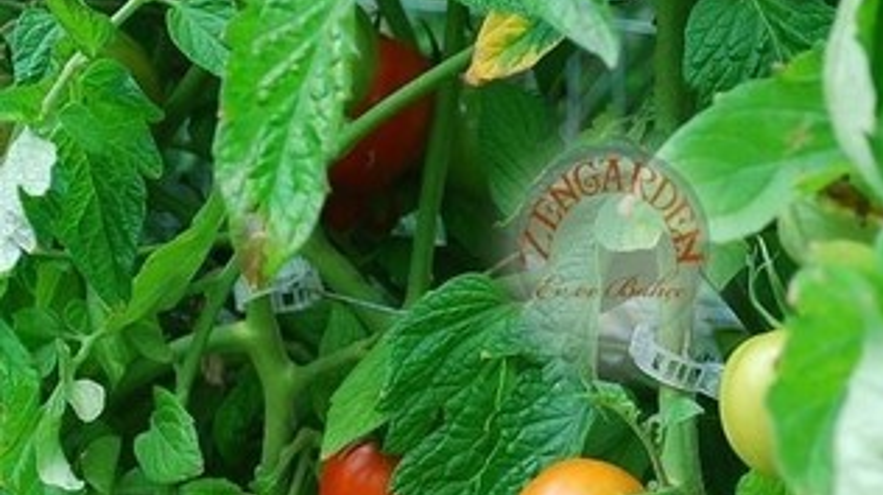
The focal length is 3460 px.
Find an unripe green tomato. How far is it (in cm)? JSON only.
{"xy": [753, 401], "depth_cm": 119.1}
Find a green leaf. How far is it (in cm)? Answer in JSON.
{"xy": [286, 93], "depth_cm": 104.4}
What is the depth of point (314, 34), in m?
1.055
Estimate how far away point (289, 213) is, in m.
1.044
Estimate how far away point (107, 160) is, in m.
1.301
